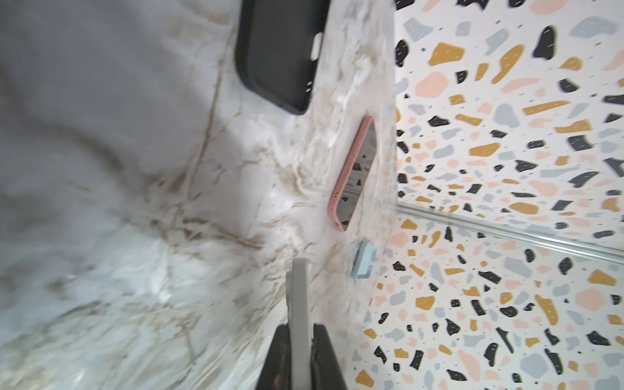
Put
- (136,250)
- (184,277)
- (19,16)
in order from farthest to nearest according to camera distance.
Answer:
(184,277), (136,250), (19,16)

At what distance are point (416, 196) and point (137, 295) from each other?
84.1 centimetres

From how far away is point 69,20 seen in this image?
77 mm

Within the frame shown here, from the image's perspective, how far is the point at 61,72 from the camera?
7.7cm

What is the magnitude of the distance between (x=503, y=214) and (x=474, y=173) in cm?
19.9

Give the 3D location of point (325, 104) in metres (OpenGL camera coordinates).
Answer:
(0.012, 0.082, -0.238)

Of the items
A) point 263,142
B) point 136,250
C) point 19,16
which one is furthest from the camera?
point 263,142

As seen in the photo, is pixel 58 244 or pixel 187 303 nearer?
pixel 58 244

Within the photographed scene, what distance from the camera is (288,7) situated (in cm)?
15.6

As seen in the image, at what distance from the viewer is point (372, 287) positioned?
2.417 feet

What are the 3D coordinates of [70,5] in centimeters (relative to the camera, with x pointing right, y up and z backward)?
(-7.8, 5.7, -7.7)

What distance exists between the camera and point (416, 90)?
510 millimetres

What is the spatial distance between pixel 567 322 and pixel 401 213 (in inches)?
19.82

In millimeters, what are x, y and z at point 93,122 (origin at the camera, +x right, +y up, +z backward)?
(-80, 25, -86)

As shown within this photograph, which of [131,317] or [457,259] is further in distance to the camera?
[457,259]

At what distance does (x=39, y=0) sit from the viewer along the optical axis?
71mm

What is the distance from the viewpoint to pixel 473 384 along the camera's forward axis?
26.17 inches

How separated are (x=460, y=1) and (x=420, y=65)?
0.343 ft

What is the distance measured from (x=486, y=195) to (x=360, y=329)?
0.503m

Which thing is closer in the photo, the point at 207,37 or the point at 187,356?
the point at 207,37

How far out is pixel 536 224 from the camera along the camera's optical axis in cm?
70.5

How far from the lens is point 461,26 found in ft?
1.291

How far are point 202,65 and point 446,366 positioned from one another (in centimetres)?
89.6
